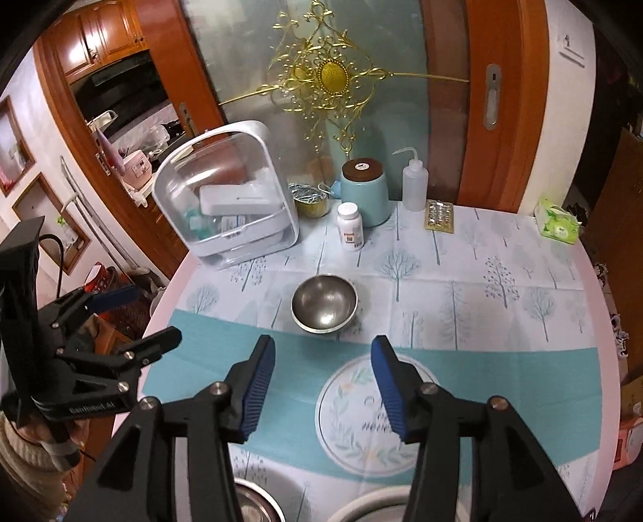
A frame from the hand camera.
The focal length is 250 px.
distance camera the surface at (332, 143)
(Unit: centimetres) 57.9 centimetres
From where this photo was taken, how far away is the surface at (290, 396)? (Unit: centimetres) 35.5 centimetres
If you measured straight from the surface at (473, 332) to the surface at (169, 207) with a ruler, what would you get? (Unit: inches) 24.3 inches
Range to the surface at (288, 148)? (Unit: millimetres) 630 millimetres
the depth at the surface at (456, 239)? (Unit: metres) 0.495 metres
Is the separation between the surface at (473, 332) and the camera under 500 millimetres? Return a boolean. true
